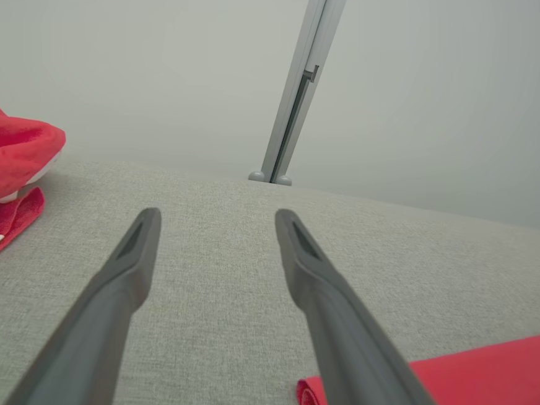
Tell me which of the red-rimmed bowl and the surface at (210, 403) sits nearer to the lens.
Not in view.
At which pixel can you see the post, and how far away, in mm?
(293, 106), 706 millimetres
